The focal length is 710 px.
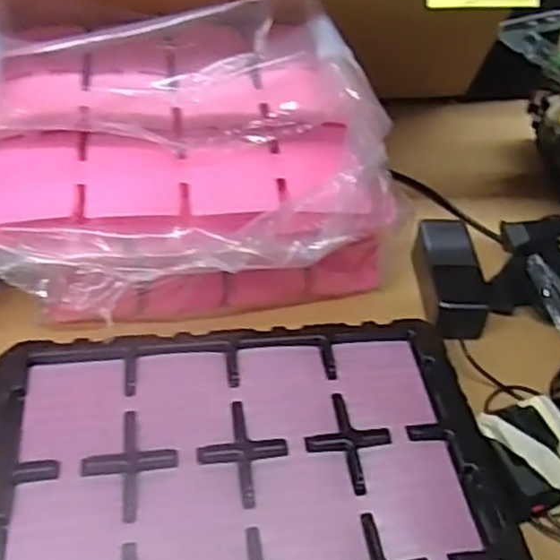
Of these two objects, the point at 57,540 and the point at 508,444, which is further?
the point at 508,444

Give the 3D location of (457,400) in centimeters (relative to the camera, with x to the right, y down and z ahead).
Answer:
(14.7, 9.9, 59.2)

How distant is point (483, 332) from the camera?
71.6 centimetres

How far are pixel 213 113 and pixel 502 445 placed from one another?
0.374m

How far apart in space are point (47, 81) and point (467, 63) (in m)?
0.558

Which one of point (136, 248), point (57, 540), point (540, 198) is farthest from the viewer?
point (540, 198)

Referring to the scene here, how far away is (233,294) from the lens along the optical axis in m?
0.710

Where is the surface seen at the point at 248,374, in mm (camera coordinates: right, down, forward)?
(-26, 77, 602)

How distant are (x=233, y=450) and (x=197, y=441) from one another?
2.8 cm

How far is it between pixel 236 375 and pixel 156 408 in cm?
6.9

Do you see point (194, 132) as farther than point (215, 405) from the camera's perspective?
Yes

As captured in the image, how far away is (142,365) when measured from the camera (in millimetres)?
600

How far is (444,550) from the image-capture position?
503mm

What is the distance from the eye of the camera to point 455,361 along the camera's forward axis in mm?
633

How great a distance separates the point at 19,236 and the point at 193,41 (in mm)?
287

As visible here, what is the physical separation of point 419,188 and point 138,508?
1.753 ft

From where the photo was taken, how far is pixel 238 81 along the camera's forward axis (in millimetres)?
675

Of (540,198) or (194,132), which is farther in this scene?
(540,198)

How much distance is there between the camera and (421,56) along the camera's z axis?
96.0 centimetres

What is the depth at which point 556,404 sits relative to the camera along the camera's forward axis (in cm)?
60.0

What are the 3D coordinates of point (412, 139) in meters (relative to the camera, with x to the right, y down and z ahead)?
(0.180, -0.191, 0.952)

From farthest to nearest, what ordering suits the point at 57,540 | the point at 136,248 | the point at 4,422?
the point at 136,248 > the point at 4,422 > the point at 57,540

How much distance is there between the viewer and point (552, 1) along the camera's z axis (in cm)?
90.4
